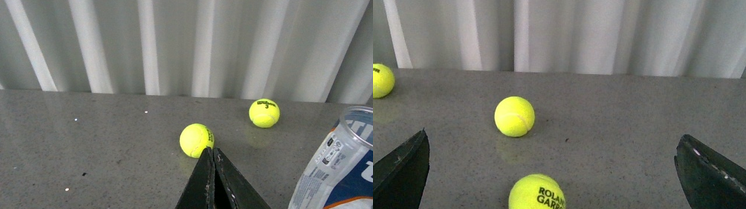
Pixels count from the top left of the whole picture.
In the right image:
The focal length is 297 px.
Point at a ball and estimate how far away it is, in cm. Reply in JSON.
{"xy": [537, 203], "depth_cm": 32.5}
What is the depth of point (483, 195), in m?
0.403
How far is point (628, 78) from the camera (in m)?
0.688
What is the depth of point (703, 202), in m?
0.086
